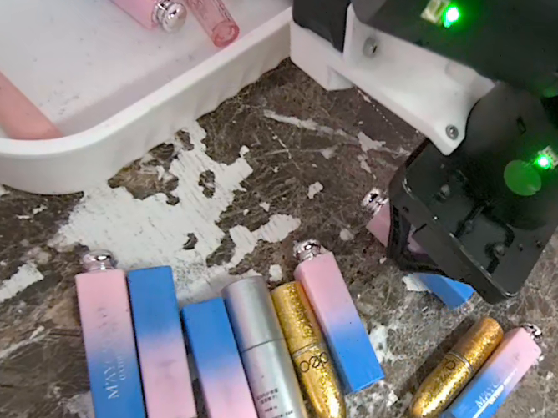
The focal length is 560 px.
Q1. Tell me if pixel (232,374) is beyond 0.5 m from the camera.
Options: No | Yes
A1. No

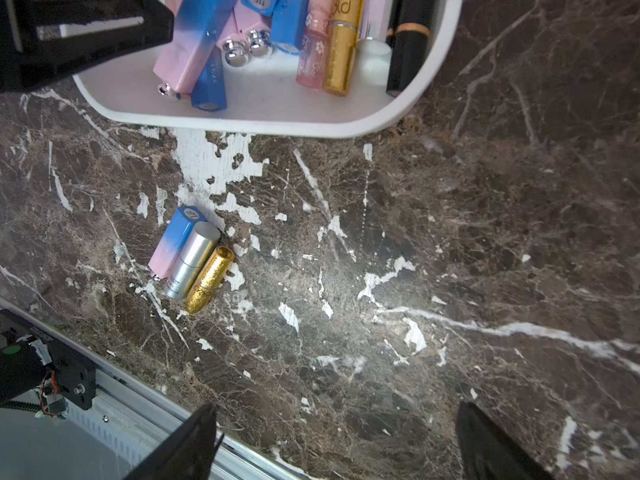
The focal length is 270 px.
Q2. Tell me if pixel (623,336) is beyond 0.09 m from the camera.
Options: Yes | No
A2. Yes

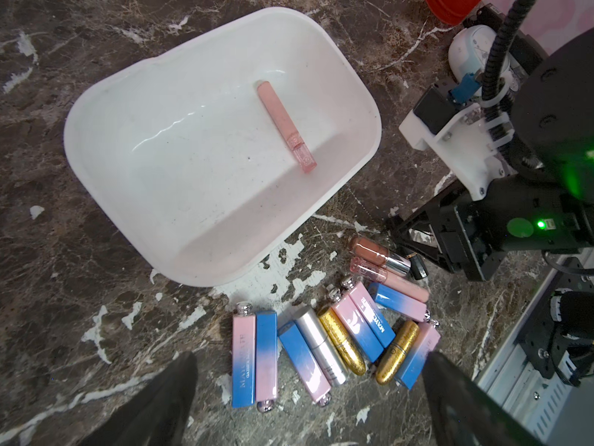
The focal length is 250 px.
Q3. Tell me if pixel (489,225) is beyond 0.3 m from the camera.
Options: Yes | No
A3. No

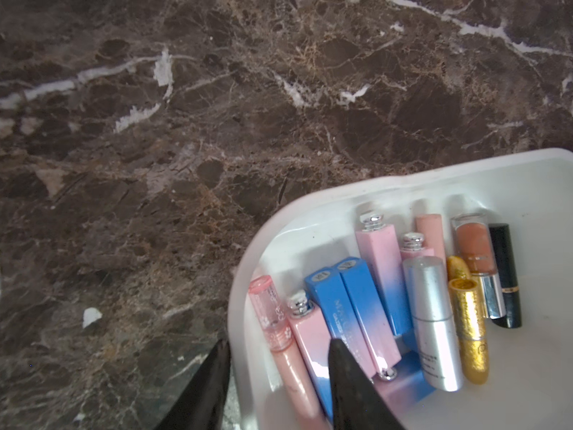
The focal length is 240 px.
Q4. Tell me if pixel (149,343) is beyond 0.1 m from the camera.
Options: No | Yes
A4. Yes

